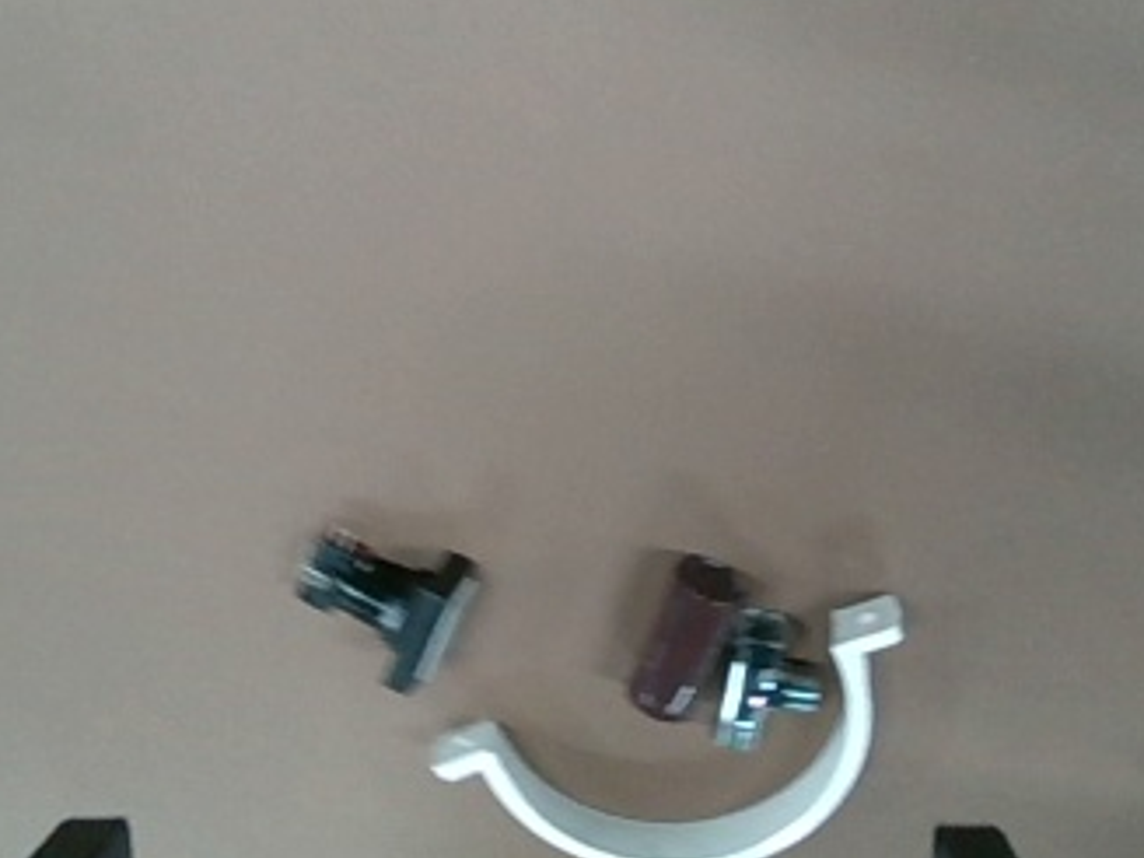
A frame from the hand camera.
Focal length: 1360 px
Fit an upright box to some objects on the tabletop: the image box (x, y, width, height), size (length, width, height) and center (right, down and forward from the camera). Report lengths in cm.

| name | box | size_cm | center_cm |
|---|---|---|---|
| brown cylindrical knob | [630, 553, 119, 168] | [6.1, 2.7, 2.8] | [4.4, 8.0, 53.4] |
| black metal clamp | [297, 529, 182, 164] | [6.4, 4.8, 3.0] | [-7.4, 6.5, 53.8] |

